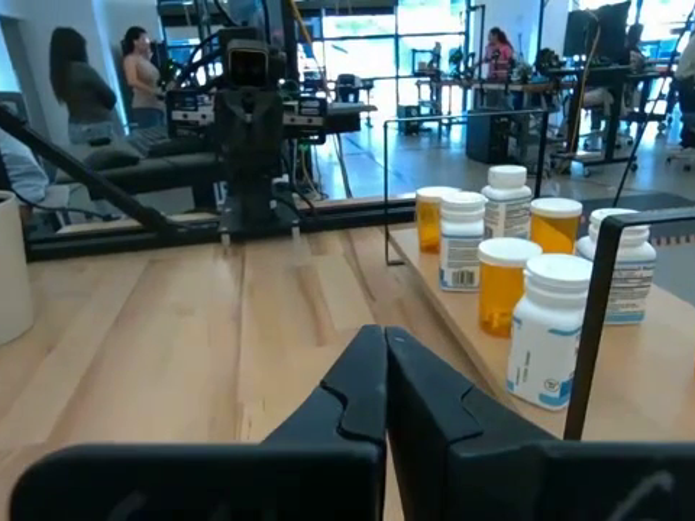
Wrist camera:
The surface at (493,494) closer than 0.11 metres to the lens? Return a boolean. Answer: true
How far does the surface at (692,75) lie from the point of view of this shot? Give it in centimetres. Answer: about 359.1 centimetres
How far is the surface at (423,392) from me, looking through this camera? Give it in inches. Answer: about 2.9 inches
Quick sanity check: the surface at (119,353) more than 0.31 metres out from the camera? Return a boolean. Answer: true
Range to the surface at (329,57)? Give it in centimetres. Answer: about 372.5 centimetres
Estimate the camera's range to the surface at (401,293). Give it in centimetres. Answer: about 53.4 centimetres
